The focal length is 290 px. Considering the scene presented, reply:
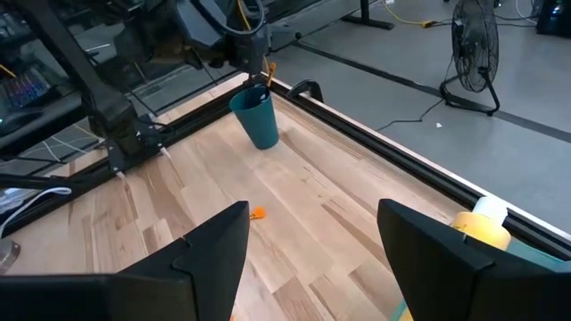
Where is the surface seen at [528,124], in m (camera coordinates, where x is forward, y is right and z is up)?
(1.602, 1.329, 0.199)

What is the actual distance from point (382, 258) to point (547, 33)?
111.76 inches

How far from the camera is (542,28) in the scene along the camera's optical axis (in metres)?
2.23

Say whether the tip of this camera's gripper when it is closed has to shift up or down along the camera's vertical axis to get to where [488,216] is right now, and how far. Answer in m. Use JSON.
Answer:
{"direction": "down", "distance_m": 0.036}

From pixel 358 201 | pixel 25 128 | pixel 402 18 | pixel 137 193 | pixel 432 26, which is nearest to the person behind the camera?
pixel 358 201

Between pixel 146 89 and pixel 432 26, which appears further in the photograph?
pixel 146 89

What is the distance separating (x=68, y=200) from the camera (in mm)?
625

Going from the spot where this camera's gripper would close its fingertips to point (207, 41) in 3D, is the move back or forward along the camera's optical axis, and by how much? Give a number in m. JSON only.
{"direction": "forward", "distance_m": 0.218}

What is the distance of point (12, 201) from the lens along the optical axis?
62.1cm

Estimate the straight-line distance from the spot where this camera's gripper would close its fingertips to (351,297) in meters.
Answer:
0.28

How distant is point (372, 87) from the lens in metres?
2.27

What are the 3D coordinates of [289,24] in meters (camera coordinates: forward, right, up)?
(3.805, -0.021, 1.790)

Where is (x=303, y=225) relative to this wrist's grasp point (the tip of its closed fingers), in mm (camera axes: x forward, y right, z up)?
(329, 9, -80)

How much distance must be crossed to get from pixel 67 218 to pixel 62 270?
0.14 meters

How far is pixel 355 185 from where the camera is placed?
47.0 cm

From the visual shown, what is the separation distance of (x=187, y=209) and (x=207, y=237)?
0.48 meters

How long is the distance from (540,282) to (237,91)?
79.4 centimetres

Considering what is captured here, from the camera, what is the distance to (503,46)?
2.24 m

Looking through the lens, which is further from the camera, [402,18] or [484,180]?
[402,18]

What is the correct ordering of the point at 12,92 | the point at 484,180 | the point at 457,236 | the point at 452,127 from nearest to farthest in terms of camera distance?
the point at 457,236
the point at 12,92
the point at 484,180
the point at 452,127

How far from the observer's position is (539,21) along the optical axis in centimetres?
223.0

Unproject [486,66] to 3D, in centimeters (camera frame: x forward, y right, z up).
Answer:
(152.7, 104.3, 49.9)

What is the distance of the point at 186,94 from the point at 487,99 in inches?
103.91

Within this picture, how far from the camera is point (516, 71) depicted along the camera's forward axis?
77.79 inches

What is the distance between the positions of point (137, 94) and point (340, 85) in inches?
93.53

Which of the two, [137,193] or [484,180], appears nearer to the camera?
[137,193]

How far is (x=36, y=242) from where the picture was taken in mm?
560
